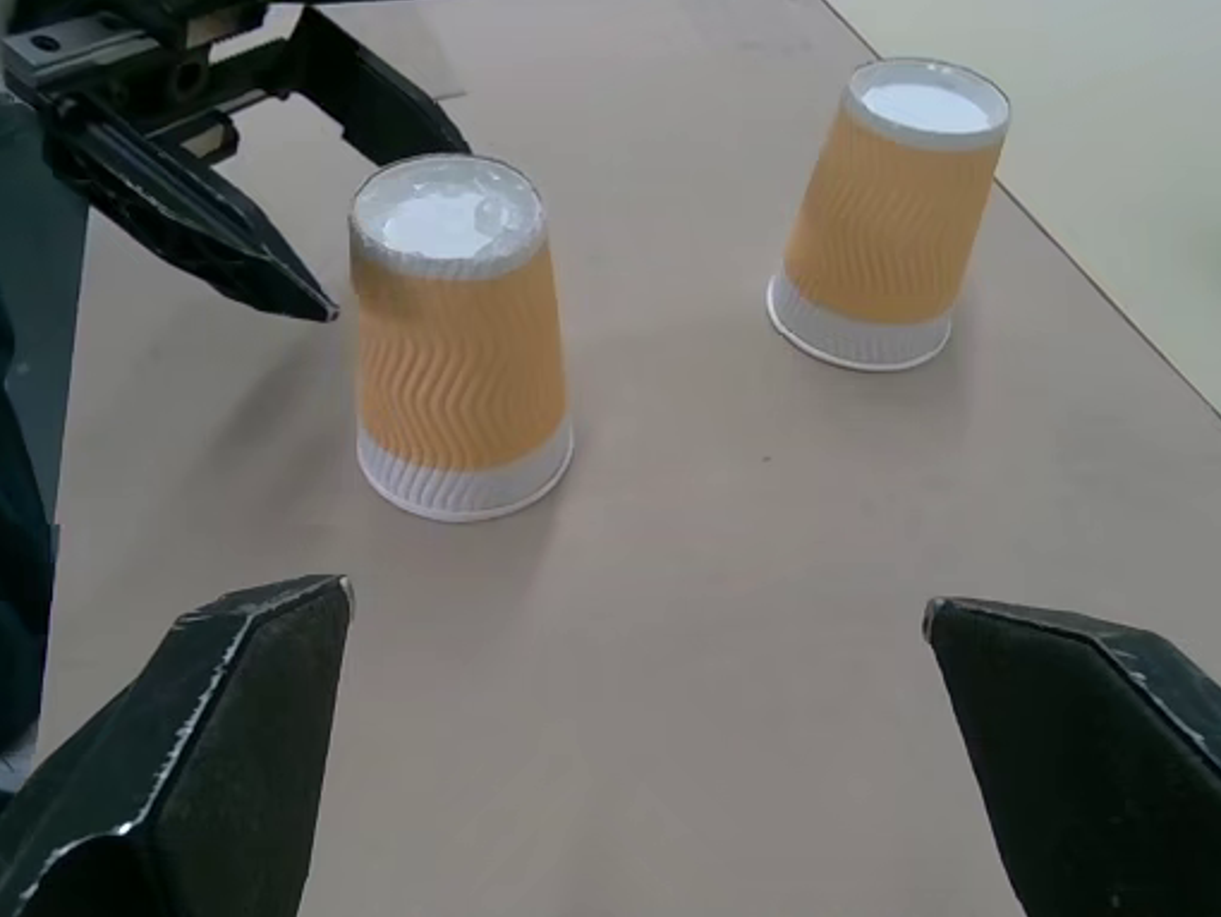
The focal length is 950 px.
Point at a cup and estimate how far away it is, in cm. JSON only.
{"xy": [867, 281], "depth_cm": 32.1}
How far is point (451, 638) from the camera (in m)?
0.282
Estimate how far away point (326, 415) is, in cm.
33.9
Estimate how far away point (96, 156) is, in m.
0.222
